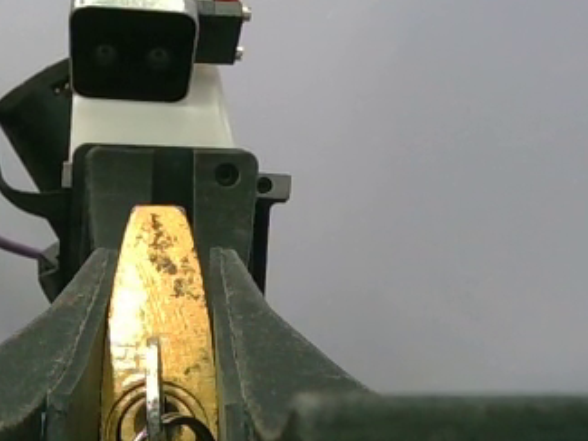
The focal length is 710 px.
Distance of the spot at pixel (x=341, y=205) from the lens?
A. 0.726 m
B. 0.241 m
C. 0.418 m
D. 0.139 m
A
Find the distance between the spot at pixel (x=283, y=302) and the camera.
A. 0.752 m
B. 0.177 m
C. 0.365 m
A
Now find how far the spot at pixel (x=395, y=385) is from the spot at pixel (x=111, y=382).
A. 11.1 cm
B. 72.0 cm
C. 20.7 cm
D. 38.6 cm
B
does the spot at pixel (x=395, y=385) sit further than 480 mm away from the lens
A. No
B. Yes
B
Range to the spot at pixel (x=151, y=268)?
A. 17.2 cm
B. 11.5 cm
B
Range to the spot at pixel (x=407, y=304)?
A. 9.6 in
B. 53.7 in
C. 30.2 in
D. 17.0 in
C
